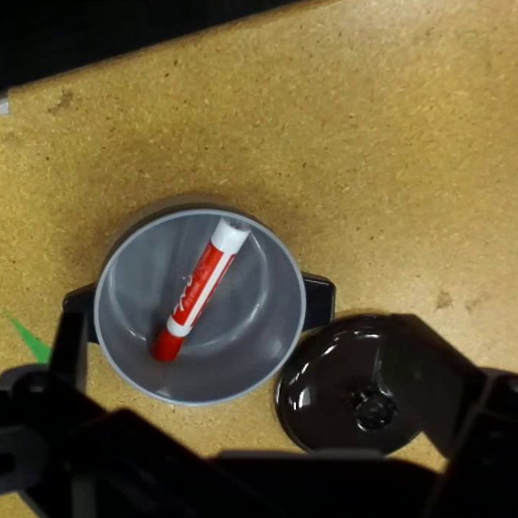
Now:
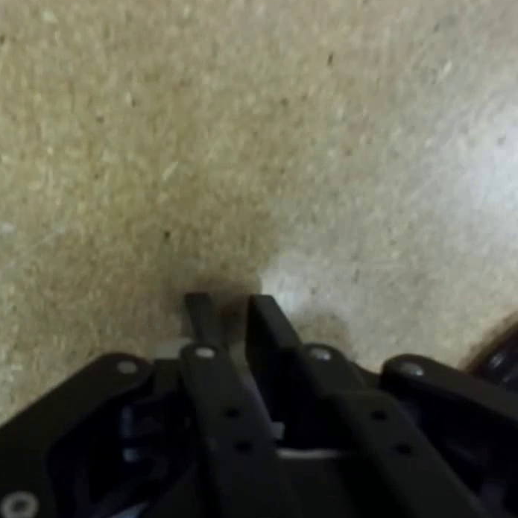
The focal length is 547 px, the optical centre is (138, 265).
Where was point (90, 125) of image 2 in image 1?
[201, 144]
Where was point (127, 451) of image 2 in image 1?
on the gripper
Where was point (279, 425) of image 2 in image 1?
on the gripper
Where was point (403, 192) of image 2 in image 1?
[316, 229]
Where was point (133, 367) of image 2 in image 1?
on the gripper
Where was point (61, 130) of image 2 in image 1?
[189, 140]
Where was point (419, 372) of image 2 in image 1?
on the gripper
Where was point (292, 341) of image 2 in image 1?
on the gripper
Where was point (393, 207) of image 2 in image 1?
[309, 234]
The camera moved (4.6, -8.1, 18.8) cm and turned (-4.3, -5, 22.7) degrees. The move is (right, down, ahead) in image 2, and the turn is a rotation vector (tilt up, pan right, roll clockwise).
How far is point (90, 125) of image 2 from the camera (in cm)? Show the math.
In image 1: (201, 144)
Lens distortion: small
With the camera's turn undone = (201, 144) rotated by (4.3, 5, -22.7) degrees = (189, 75)
Disparity in x = 189 - 90 = 99 px
Pixels from centre = 189 - 138 = 51 px
Depth = (focal length * move right - pixels from centre * move ahead) / disparity = (547 * 4.6 - 51 * 18.8) / 99 = (2516.2 - 958.8) / 99 = 1557.4 / 99 = 15.7 cm
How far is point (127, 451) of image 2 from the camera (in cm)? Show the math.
In image 1: it moves with the camera, so can't triangulate
Depth by eye ~ 12.1 cm
